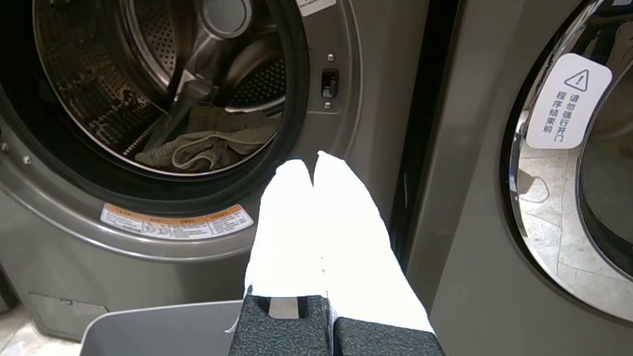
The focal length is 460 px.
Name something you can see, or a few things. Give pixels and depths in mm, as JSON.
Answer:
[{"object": "basket", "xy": [152, 355], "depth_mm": 671}, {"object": "clothes", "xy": [204, 144], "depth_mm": 789}]

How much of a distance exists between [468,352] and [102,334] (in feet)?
1.823

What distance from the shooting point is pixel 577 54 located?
1.543ft

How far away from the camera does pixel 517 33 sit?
18.58 inches

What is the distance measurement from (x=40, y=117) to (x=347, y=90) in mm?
467

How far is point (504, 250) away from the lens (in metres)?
0.619

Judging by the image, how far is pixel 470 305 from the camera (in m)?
0.688

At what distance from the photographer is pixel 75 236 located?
27.37 inches

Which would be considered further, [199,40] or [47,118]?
[199,40]

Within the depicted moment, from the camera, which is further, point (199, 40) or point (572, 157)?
point (199, 40)

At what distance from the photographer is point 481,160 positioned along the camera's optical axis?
1.829 feet

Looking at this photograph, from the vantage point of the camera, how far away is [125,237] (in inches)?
28.27

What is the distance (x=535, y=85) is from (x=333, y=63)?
0.729ft

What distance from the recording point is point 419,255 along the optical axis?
0.675 m

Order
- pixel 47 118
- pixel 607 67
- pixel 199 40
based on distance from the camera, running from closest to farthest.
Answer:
pixel 607 67, pixel 47 118, pixel 199 40

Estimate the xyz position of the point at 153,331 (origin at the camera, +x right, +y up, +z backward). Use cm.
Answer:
(-23.8, -22.3, -64.5)

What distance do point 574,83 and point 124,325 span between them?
0.627 meters

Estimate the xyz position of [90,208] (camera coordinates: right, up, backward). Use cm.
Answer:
(-36.7, -4.9, -71.2)
